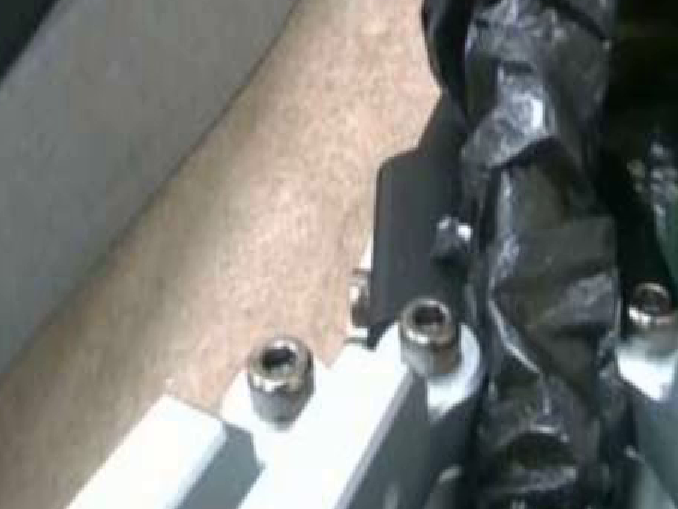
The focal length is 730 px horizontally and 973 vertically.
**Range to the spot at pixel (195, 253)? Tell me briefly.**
Approximately 0.621 m.

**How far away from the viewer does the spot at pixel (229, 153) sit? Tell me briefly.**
0.658 m from the camera.

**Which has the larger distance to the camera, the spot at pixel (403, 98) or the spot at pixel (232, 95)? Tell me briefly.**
Farther: the spot at pixel (232, 95)

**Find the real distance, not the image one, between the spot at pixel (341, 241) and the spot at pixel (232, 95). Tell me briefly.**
Roughly 0.196 m.

